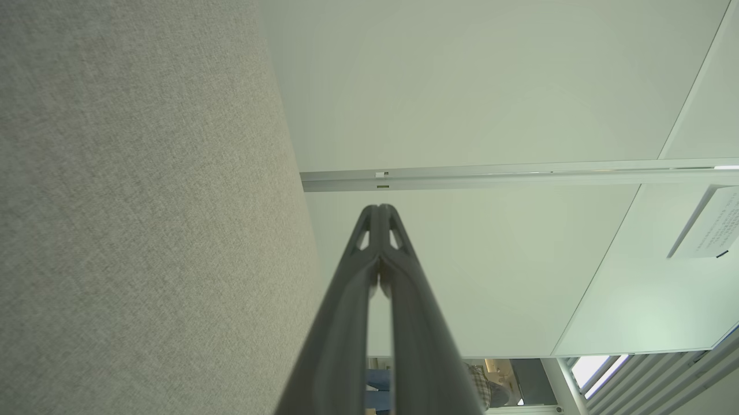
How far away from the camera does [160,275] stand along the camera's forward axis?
17.2 cm

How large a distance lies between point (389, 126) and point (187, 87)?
0.55 m

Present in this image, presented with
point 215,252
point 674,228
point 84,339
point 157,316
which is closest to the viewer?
point 84,339

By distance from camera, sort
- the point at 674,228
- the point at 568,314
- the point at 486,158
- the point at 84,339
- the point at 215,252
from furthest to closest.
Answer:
1. the point at 568,314
2. the point at 674,228
3. the point at 486,158
4. the point at 215,252
5. the point at 84,339

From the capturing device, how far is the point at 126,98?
0.15 m

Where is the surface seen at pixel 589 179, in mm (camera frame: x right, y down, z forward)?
(595, -46, 761)

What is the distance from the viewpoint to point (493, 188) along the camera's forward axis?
799mm

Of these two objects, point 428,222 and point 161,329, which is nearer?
point 161,329

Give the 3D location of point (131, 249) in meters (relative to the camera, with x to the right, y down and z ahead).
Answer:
(-0.138, 0.031, 0.152)

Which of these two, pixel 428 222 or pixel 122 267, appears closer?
pixel 122 267

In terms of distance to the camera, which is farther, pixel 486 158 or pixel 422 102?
pixel 486 158

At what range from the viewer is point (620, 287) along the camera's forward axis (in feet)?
3.27

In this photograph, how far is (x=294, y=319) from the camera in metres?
0.38

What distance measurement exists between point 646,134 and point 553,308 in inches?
28.11

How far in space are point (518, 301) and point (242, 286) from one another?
1.11 meters

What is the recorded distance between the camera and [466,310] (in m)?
1.12

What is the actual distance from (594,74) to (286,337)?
0.80 meters

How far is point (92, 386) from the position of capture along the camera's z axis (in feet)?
0.42

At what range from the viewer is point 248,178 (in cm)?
27.7

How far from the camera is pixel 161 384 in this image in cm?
16.9

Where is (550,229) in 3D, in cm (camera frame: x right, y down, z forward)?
(55.6, 10.5, 87.3)

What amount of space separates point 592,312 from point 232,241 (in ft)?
4.43

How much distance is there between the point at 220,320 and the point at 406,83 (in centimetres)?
59.4
